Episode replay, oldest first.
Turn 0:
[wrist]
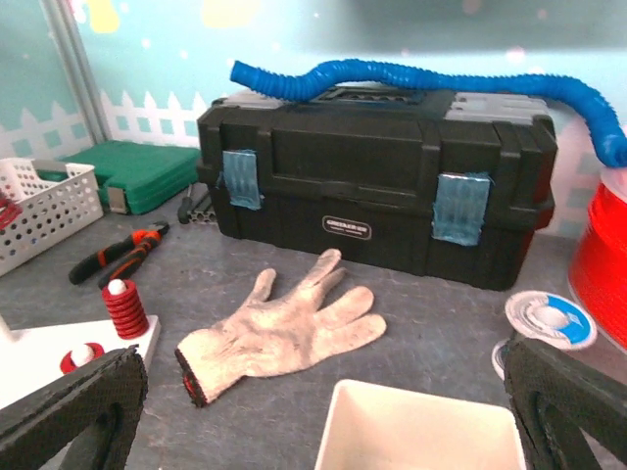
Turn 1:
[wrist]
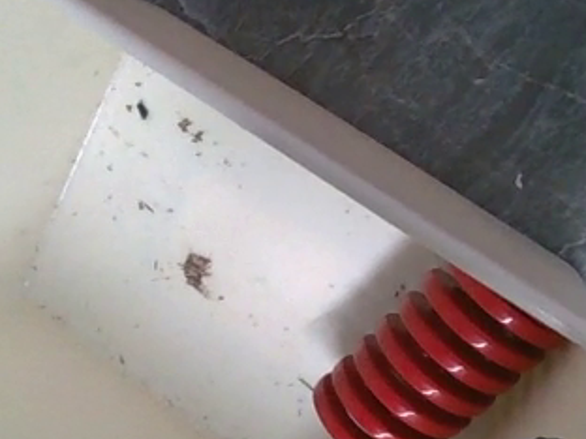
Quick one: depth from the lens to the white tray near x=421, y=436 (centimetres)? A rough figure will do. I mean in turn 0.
23 cm.
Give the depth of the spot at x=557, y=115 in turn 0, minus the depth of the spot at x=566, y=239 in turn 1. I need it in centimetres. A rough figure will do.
31 cm.
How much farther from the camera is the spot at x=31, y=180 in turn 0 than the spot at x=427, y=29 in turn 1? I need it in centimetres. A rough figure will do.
46 cm.
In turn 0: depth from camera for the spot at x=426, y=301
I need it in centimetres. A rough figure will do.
41 cm.
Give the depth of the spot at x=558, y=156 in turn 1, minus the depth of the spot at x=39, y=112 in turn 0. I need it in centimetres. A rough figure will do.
-53 cm.
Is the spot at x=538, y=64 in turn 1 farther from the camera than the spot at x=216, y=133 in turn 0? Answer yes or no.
No.
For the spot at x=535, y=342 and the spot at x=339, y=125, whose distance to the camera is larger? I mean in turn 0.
The spot at x=339, y=125.
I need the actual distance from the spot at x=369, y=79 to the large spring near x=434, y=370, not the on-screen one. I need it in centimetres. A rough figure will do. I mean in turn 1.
7 cm.
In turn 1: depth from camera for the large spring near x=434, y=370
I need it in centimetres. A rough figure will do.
15 cm.
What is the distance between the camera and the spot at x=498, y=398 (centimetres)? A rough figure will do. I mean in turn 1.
17 cm.
